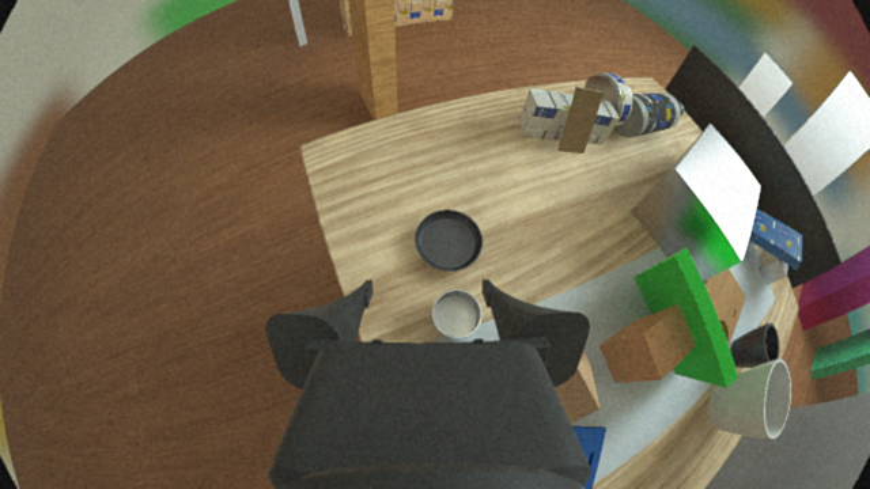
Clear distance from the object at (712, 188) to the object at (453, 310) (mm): 252
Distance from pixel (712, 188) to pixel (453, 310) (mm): 344
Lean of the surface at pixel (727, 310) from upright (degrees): 89
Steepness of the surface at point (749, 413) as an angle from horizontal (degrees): 85
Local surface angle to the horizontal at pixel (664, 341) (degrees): 0
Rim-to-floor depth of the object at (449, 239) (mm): 8
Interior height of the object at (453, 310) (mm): 18
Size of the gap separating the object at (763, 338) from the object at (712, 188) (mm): 119
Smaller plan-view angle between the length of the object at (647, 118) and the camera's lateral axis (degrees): 23
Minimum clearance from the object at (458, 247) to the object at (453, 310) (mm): 21
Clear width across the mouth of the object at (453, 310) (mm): 40
